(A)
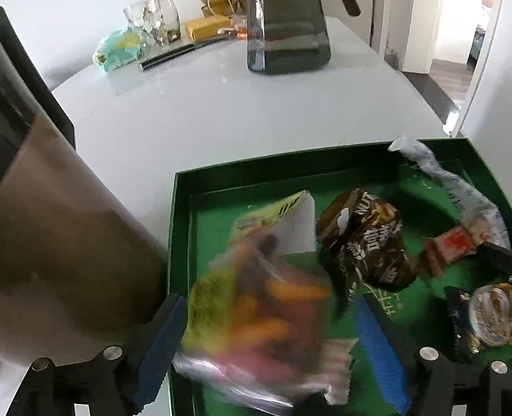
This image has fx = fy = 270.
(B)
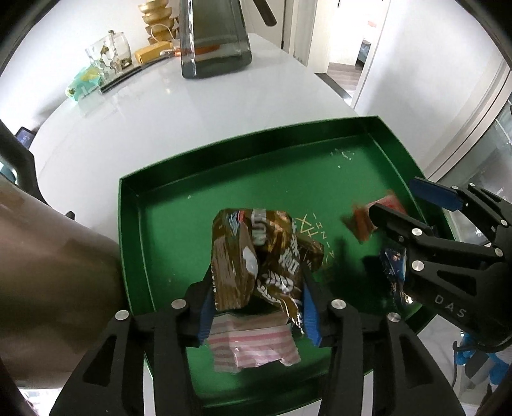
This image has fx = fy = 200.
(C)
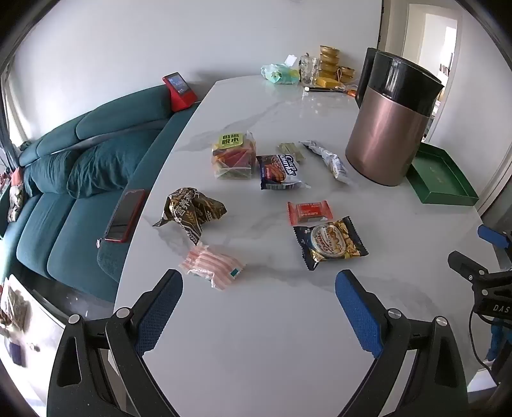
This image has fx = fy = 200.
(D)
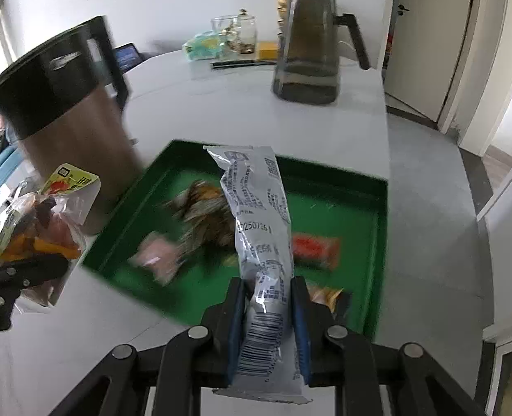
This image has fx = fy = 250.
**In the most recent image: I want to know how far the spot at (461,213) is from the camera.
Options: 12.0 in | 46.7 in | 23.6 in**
46.7 in

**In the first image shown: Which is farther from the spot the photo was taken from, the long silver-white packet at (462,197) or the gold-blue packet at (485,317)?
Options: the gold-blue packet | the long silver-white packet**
the long silver-white packet

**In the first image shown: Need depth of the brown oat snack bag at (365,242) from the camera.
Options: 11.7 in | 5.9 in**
5.9 in

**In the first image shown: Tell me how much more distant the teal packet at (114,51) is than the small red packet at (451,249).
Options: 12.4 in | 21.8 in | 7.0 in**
12.4 in

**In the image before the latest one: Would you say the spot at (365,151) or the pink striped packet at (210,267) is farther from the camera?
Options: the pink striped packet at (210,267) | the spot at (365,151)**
the spot at (365,151)

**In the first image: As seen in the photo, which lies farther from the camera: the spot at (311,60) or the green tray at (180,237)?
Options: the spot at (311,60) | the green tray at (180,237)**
the spot at (311,60)

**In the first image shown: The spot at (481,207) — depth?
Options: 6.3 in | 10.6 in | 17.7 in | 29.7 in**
6.3 in

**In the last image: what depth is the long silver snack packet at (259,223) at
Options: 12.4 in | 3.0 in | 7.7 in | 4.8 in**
4.8 in

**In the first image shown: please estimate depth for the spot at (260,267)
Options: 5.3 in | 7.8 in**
5.3 in

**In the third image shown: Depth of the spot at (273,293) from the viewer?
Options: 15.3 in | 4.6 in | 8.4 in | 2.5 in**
8.4 in

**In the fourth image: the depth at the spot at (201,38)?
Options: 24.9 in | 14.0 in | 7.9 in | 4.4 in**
24.9 in

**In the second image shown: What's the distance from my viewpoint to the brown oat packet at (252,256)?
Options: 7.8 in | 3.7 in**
3.7 in

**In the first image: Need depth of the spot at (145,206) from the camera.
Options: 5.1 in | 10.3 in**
10.3 in

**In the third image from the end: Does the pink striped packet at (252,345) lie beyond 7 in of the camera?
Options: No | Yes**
No

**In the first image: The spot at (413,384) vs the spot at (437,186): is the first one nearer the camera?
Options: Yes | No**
Yes

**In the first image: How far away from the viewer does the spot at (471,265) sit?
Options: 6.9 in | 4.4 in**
6.9 in

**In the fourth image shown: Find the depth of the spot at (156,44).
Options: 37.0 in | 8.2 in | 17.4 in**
37.0 in

